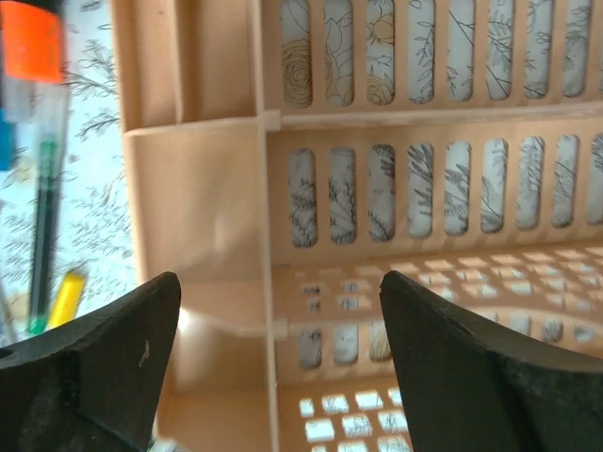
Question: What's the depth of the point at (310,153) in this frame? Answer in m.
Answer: Around 0.238 meters.

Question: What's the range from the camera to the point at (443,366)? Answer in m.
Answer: Around 0.094 meters.

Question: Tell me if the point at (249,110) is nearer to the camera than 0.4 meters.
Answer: Yes.

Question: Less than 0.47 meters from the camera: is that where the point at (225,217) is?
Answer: Yes.

